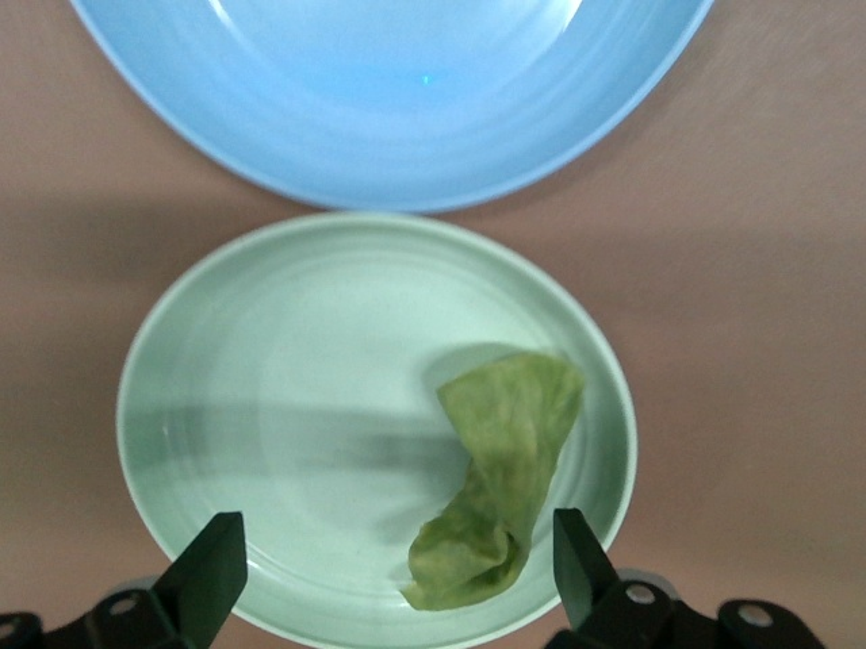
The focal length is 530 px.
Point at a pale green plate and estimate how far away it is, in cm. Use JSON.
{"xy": [311, 392], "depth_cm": 21.6}
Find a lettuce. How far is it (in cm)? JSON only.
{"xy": [498, 473], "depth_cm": 19.7}
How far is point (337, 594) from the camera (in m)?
0.243
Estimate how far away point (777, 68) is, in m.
0.171
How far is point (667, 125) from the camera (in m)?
0.178
